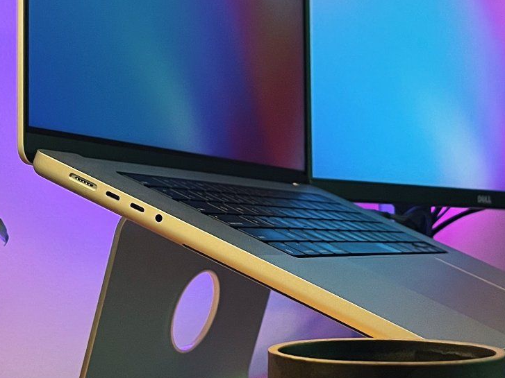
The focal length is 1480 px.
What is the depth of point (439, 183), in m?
1.224
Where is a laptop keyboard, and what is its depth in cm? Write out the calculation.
Position in the image: (292, 219)
Opposite edges: (126, 172), (437, 250)
Span in the image = sqrt((437 - 126)^2 + (250 - 172)^2) = 321 px
Physical span ≈ 18.6 cm
Distance from the camera = focal length * physical span / span in the image = 1480 * 18.6 / 321 = 85.8 cm
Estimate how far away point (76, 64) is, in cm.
79.0
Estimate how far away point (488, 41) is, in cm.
130.9
